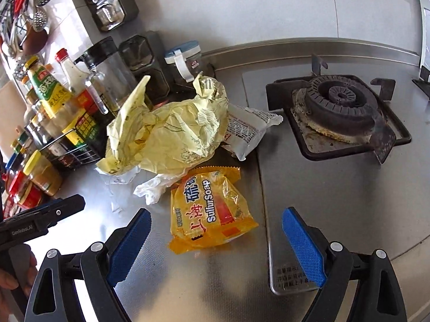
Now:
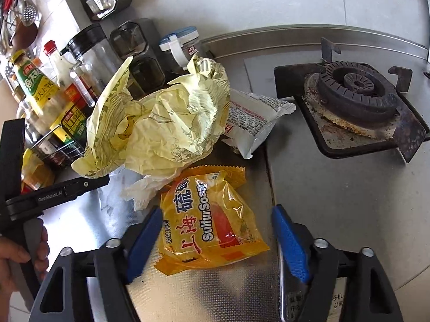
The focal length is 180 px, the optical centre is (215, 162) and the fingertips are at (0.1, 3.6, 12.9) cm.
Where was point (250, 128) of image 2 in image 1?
[244, 136]
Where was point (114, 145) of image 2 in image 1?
[131, 148]
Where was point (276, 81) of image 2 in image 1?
[267, 96]
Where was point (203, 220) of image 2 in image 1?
[207, 206]
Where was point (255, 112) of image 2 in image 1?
[248, 124]
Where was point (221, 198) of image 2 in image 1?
[222, 190]
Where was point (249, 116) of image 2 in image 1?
[244, 127]
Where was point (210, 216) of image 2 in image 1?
[213, 203]
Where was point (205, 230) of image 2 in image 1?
[209, 214]
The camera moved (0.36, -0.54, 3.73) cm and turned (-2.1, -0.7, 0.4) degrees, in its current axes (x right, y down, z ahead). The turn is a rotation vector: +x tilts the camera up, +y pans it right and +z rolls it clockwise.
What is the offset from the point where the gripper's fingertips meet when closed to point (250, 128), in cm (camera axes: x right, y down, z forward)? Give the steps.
Match in image 1: (244, 136)
Lens distortion: small
Corrected for the turn = (244, 136) rotated by (2.1, 0.7, -0.4) degrees = (246, 129)
Parallax in x = 246 - 250 = -4 px, too small to triangulate
Depth ≈ 14.8 cm
Right of the camera = (x - centre x) · depth / focal length = (250 - 215) · 14.8 / 180 = 2.9 cm
Down from the camera = (y - centre y) · depth / focal length = (128 - 162) · 14.8 / 180 = -2.8 cm
From the fingertips = (right, down, depth) - fingertips = (2.9, -2.8, 14.8) - (0.1, 3.6, 12.9) = (2.8, -6.4, 1.9) cm
Is that point where the fingertips would close? no
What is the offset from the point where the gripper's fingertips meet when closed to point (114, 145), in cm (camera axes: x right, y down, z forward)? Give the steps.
Match in image 1: (131, 148)
Lens distortion: too large to triangulate
Depth ≈ 13.9 cm
Right of the camera ≈ -8.8 cm
Down from the camera ≈ -1.5 cm
From the fingertips = (right, down, depth) - fingertips = (-8.8, -1.5, 13.9) - (0.1, 3.6, 12.9) = (-8.9, -5.1, 1.0) cm
Is that point where the fingertips would close? no
